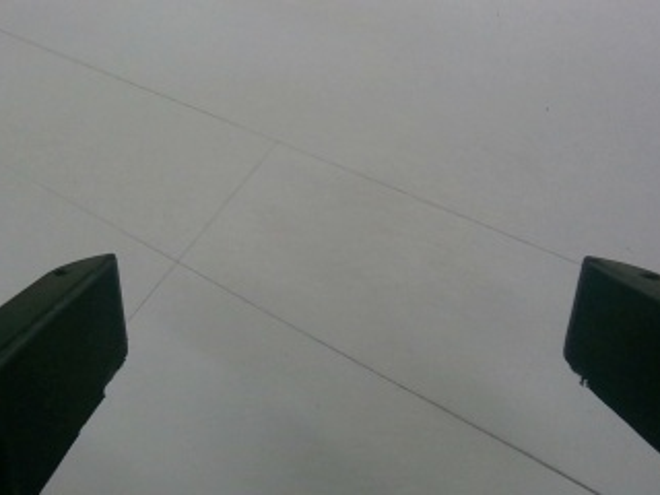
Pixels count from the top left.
What's the range from the camera to the spot at pixel (339, 446) in mm? Just the number.
Answer: 177
What's the range from the camera to the spot at pixel (17, 314) in mm? Just the number.
Answer: 64
What's the range from the camera to the spot at pixel (357, 388) in mm? Just the number.
Answer: 189
What's the range from the camera to the spot at pixel (67, 372) in mm? Just the number.
Answer: 68
What's the range from the camera to the spot at pixel (316, 300) in mm? Just the number.
Answer: 210
What's the range from the camera to the spot at pixel (135, 141) in mm? Just the number.
Answer: 264
Looking at this photo, what's the depth of the spot at pixel (161, 355) in mm? Just the number.
Answer: 196
Roughly how far is the spot at pixel (357, 388) from the spot at pixel (339, 446) in the actual scene in mm? Just the number.
Answer: 24
